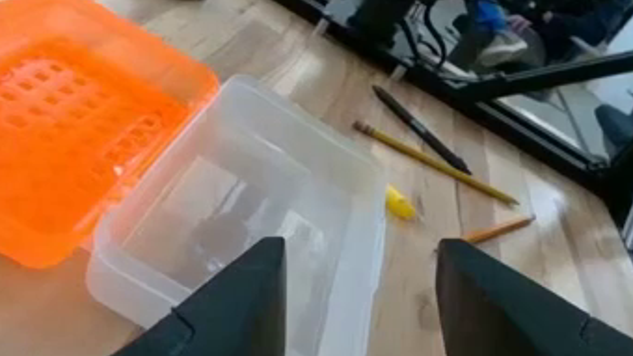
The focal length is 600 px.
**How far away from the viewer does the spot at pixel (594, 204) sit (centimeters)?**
about 74.1 cm

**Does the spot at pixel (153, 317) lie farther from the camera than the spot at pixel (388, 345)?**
nope

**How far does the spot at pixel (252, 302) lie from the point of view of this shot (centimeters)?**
about 7.8 cm

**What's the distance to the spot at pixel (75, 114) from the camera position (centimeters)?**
about 36.8 cm

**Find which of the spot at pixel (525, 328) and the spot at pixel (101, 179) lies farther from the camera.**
the spot at pixel (101, 179)

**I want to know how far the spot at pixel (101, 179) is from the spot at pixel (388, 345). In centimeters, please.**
about 19.0 cm

